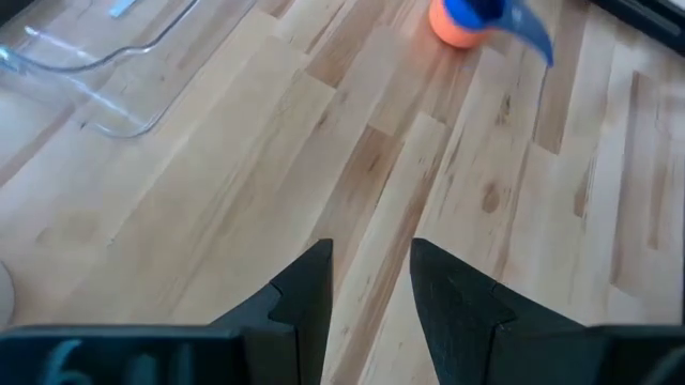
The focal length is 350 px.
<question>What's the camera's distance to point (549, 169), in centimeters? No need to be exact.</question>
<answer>40 centimeters</answer>
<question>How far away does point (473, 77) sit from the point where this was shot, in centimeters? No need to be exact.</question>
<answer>42 centimeters</answer>
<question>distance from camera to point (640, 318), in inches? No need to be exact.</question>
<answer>14 inches</answer>
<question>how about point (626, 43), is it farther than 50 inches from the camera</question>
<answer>no</answer>
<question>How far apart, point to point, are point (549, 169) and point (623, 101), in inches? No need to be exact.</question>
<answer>8 inches</answer>
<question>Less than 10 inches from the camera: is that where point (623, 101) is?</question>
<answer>no</answer>
